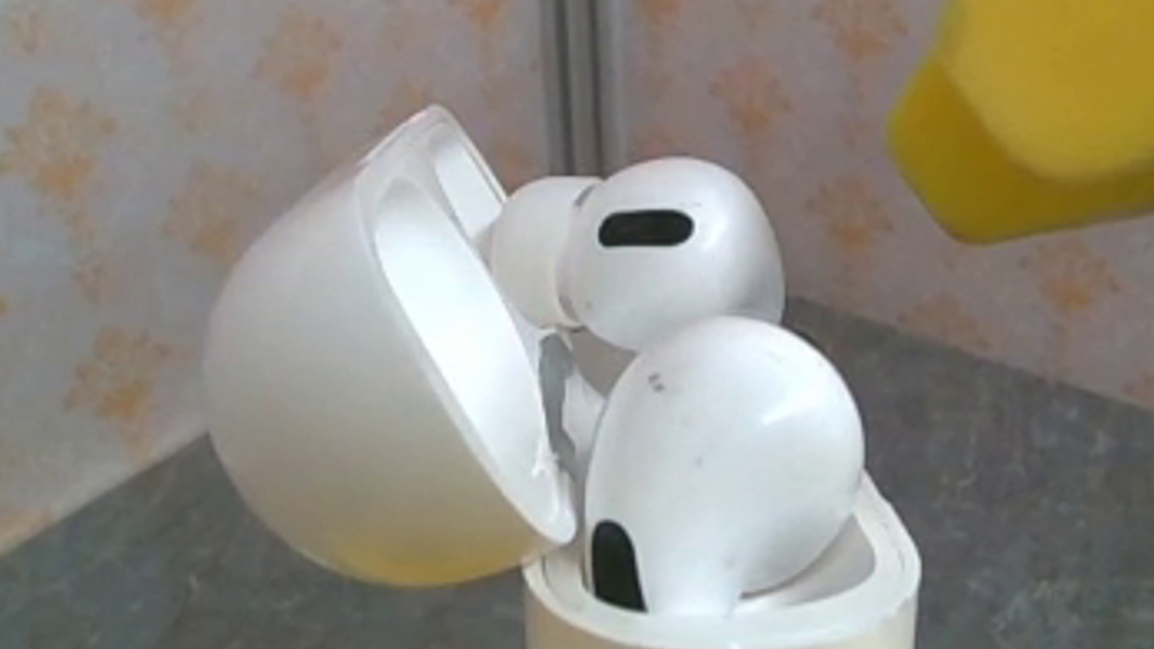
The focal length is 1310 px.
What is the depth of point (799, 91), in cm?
79.1
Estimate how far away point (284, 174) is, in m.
0.688
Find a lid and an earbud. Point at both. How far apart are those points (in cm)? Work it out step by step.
Lid: at (377, 421), depth: about 5.8 cm
Earbud: at (726, 464), depth: about 6.6 cm
Gap across the image: about 1.6 cm
Depth gap = 6.6 - 5.8 = 0.8 cm
Distance = sqrt(gap across the image^2 + depth gap^2) = sqrt(1.6^2 + 0.8^2) = 1.8 cm
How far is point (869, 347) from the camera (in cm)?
73.5
